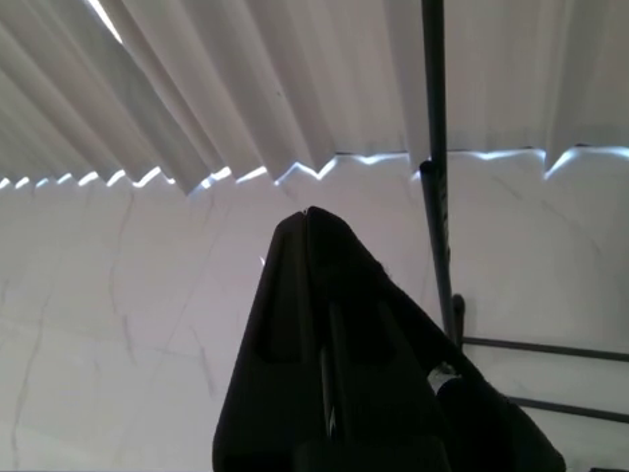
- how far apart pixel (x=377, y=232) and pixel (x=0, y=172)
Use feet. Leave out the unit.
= 6.9
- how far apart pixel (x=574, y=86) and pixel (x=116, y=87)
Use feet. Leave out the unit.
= 4.7
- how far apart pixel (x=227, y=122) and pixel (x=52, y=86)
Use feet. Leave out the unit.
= 2.4
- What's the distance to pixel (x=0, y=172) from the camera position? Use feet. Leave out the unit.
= 7.3
